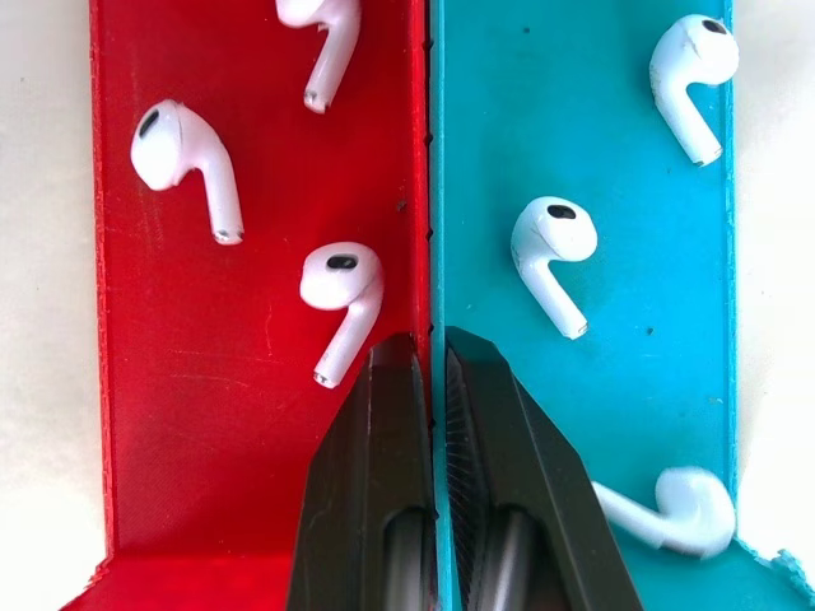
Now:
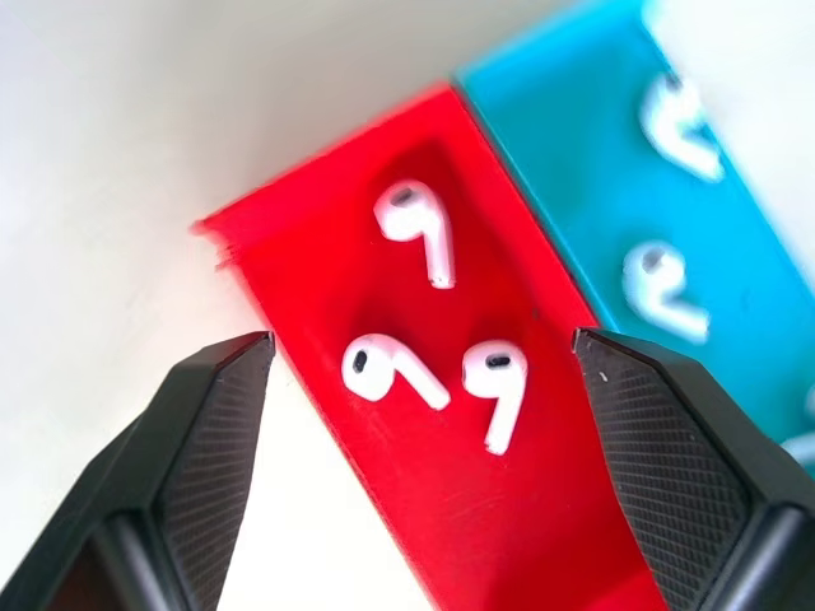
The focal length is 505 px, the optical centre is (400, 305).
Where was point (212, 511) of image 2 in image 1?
on the gripper
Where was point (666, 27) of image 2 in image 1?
out of view
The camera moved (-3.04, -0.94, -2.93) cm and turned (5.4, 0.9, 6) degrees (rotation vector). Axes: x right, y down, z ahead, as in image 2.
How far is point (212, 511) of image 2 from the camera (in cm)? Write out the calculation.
In image 1: it moves with the camera, so can't triangulate
Depth by eye ≈ 6.9 cm
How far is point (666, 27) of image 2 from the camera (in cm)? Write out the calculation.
In image 1: out of view, so can't triangulate
Depth by eye ≈ 17.8 cm
